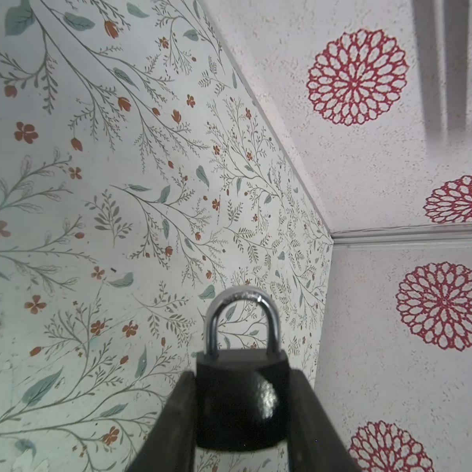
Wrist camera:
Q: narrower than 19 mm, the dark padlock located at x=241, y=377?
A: no
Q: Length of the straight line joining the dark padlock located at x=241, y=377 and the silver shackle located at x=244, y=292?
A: Best guess: 25 mm.
